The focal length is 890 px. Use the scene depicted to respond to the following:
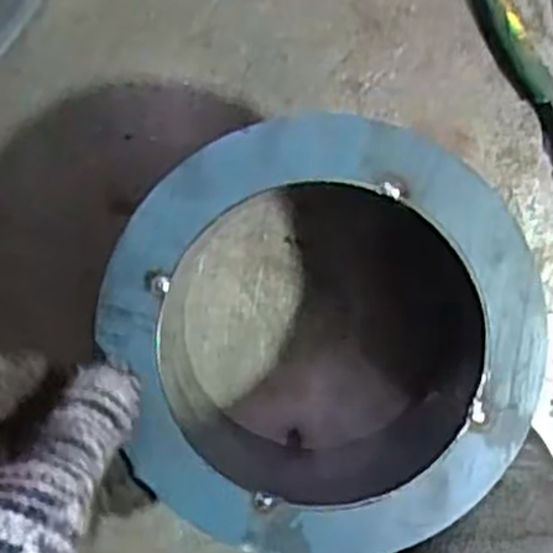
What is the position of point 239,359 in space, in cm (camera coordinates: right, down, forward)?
(-2.0, 4.4, 47.0)

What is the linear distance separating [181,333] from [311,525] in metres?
0.138

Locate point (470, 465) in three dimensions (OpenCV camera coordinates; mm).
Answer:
(83, 81, 371)

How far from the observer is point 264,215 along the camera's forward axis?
1.527ft

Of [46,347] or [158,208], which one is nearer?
[158,208]

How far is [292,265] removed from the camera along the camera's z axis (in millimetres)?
468

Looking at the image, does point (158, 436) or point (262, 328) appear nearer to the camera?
point (158, 436)

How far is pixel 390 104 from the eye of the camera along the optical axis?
1.522 feet

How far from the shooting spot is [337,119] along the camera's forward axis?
1.189 feet

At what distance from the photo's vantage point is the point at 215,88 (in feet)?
1.515

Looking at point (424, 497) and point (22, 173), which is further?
point (22, 173)

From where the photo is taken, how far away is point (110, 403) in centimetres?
34.4

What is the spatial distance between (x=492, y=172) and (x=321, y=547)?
0.709ft

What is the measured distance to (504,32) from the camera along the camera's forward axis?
1.474 ft

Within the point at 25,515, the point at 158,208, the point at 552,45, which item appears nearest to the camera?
the point at 25,515

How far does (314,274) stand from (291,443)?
9.1 cm

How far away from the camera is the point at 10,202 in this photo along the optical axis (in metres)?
0.469

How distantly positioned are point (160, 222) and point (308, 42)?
150 millimetres

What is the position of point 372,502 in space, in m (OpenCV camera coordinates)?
(0.041, 0.097, 0.374)

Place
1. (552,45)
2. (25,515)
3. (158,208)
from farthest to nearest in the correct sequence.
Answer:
(552,45)
(158,208)
(25,515)

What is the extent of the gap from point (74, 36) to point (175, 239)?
0.154 metres

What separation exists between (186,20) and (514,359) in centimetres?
23.8

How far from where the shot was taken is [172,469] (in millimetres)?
372
